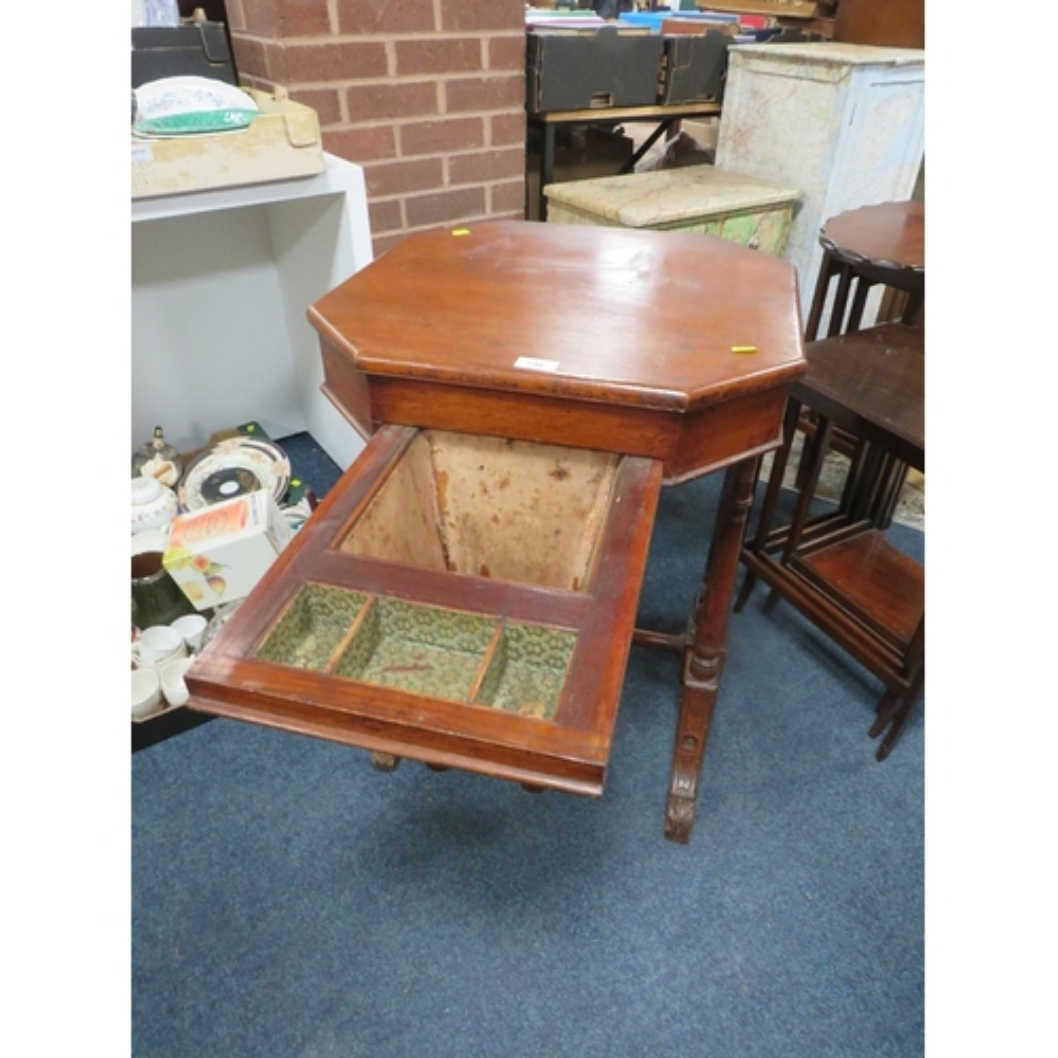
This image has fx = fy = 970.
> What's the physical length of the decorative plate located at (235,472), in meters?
Roughly 0.2 m at its longest.
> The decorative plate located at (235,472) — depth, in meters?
About 1.9 m.
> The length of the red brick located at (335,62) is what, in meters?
0.2 m.
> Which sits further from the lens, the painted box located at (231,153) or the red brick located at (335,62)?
It's the red brick.
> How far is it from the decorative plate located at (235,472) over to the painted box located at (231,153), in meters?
Estimated: 0.7 m.
